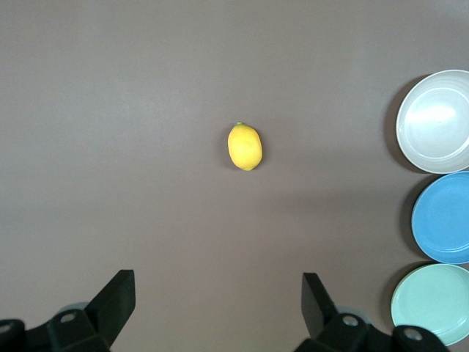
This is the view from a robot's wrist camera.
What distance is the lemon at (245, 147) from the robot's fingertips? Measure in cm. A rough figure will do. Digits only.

37

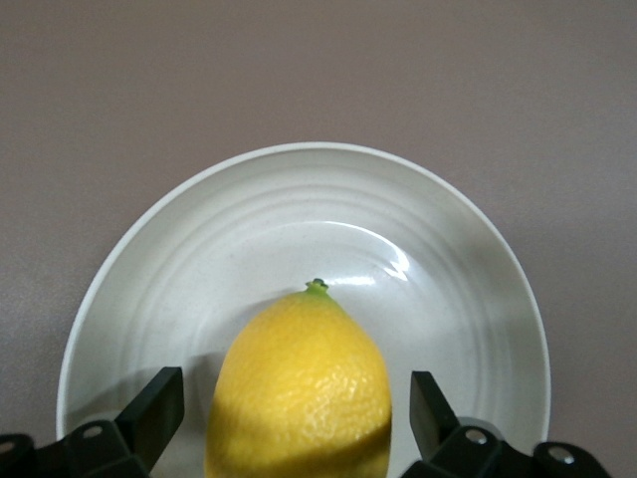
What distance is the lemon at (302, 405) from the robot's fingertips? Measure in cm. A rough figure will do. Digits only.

5

